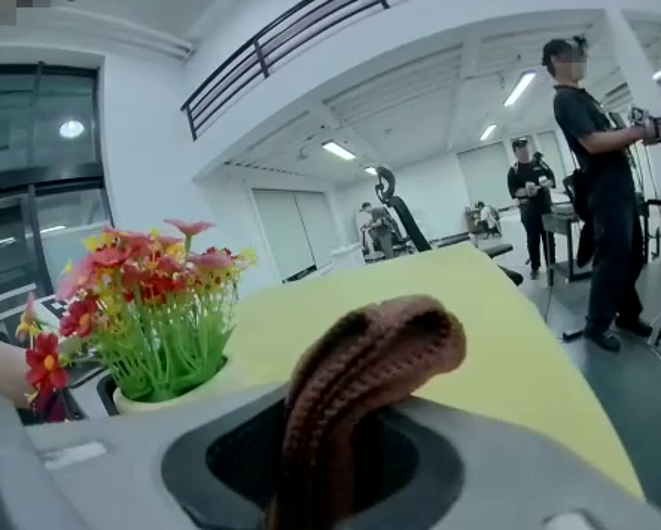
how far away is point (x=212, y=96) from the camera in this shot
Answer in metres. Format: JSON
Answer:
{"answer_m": 2.51}
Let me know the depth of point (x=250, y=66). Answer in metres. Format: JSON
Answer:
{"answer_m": 2.15}
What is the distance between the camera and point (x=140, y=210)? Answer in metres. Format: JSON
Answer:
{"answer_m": 2.18}
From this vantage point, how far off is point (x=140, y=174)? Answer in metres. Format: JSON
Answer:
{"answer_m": 2.19}
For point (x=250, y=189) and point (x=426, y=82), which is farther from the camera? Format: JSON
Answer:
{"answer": "point (x=250, y=189)"}
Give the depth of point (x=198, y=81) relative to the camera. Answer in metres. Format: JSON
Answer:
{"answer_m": 2.56}
